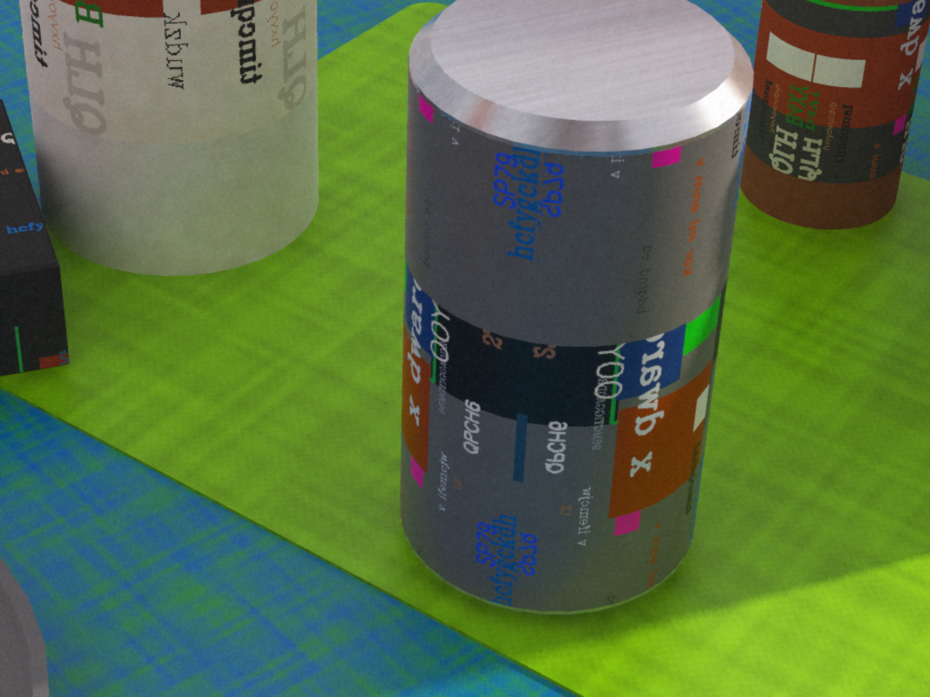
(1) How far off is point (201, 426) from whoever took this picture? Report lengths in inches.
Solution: 19.2 inches
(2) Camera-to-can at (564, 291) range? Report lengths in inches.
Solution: 15.2 inches
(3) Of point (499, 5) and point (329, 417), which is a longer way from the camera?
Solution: point (329, 417)
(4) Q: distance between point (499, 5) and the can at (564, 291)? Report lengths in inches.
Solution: 2.4 inches
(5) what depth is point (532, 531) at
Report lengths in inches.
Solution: 16.6 inches
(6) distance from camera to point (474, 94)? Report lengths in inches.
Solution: 14.7 inches
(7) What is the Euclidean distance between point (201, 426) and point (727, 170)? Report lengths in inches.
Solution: 6.3 inches
